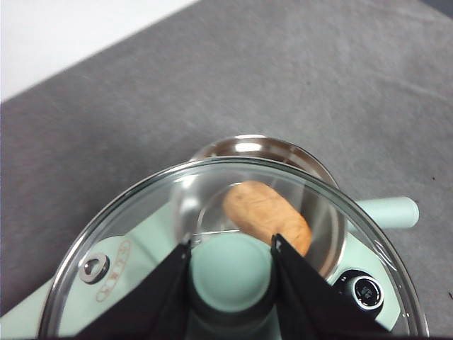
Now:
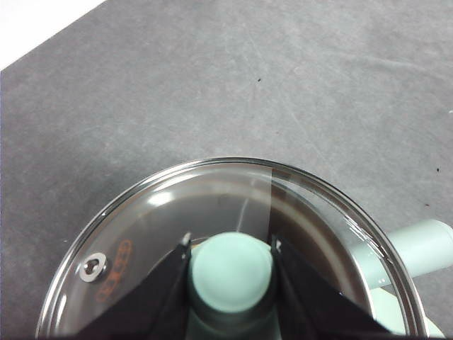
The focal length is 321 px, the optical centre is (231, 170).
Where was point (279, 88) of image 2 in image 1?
[322, 93]
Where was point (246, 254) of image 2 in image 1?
moved
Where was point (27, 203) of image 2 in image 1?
[129, 140]
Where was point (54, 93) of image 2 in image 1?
[154, 66]
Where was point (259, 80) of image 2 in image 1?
[308, 83]
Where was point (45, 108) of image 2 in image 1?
[147, 76]
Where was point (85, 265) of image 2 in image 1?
moved
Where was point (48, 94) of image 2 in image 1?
[150, 66]
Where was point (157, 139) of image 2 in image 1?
[223, 114]
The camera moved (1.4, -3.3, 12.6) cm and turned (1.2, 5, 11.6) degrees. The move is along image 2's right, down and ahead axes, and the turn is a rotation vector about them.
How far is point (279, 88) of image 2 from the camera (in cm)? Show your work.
Same point in image 1: (322, 93)
Lens distortion: small
With the camera's turn undone = (322, 93) rotated by (-1.2, -5, -11.6) degrees = (276, 88)
Parallax in x = 276 - 279 = -3 px, too small to triangulate
Depth ≈ 42.5 cm
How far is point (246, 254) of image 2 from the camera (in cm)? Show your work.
Same point in image 1: it moved, so can't triangulate
Depth ≈ 10.4 cm
